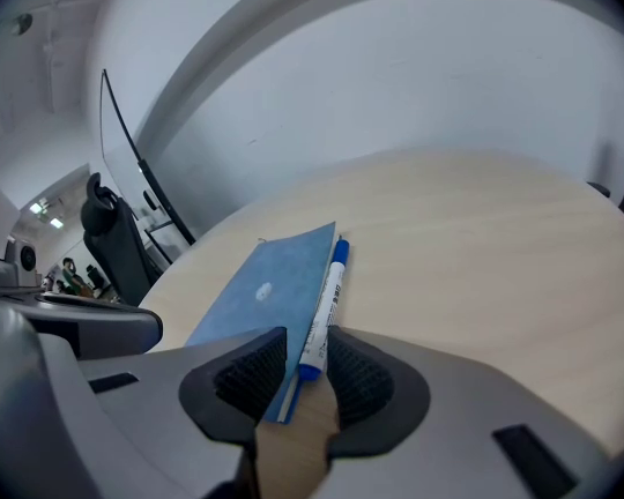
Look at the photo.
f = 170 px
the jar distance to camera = No jar in this image.
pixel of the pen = column 328, row 303
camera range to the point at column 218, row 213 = 1.211 m.
